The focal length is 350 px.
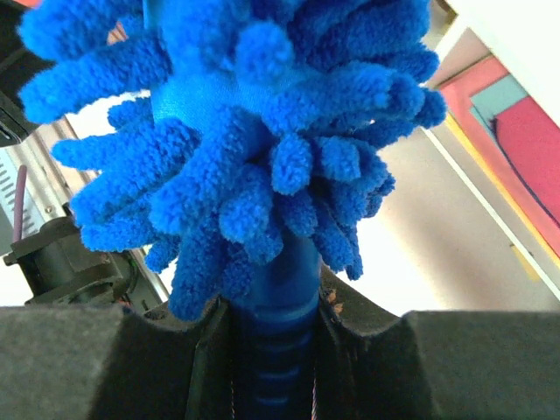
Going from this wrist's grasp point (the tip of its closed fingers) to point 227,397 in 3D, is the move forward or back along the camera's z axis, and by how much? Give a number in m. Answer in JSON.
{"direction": "back", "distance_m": 0.064}

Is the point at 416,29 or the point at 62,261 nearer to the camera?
the point at 416,29

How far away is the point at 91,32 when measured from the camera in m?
0.055

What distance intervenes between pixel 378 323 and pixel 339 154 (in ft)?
0.115

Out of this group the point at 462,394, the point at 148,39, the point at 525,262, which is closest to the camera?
the point at 462,394

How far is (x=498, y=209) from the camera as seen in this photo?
13.02 inches

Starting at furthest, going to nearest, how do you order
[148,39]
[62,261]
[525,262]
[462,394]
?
[525,262] → [62,261] → [148,39] → [462,394]

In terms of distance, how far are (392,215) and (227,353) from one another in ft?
1.337

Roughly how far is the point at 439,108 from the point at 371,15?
0.079 ft

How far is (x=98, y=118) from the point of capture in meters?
0.488

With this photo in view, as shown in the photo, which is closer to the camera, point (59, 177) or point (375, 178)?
point (375, 178)

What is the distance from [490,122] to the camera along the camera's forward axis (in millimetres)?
330

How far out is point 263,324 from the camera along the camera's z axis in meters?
0.084

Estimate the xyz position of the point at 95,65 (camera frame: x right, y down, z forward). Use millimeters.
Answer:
(-31, -25, 58)

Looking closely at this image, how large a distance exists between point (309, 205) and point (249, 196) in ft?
0.046

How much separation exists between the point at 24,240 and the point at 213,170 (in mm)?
332

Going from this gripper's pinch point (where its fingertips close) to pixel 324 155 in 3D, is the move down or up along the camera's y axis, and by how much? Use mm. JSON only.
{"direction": "up", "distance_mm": 29}

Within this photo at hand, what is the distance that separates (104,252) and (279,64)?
32.8 centimetres

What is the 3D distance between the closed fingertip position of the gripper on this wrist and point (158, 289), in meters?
0.337

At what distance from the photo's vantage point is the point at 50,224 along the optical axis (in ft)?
1.079

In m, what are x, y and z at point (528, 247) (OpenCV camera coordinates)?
(0.234, 0.031, 0.322)

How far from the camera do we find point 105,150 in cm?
7.0

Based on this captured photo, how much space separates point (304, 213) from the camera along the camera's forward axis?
0.233 feet

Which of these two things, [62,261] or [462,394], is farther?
[62,261]

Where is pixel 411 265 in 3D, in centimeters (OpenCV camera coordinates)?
(16.9, 6.6, 44.1)

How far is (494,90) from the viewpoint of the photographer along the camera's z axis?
0.335 metres

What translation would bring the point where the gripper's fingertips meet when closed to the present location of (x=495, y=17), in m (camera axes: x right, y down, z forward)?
(0.143, -0.146, 0.076)
